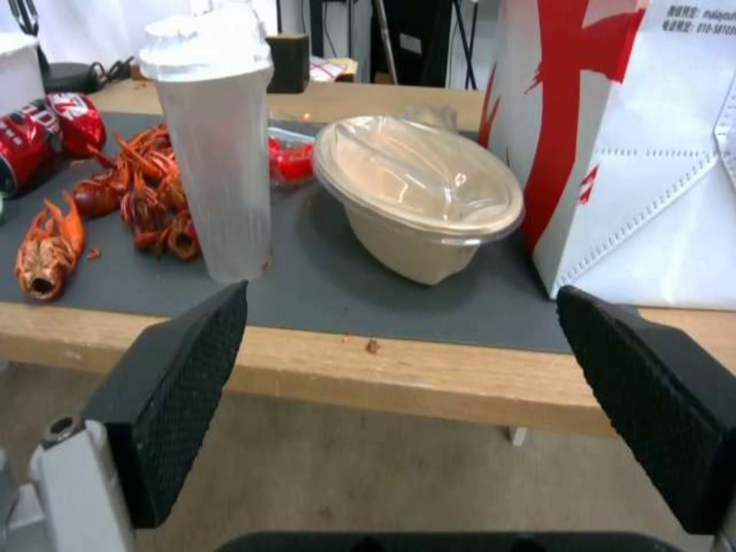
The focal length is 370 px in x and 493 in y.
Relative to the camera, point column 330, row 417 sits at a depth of 121.8 cm.
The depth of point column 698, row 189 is 25.6 cm.
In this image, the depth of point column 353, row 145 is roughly 36.0 cm.
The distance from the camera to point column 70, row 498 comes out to 5.9 cm.
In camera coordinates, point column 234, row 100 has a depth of 24.9 cm.
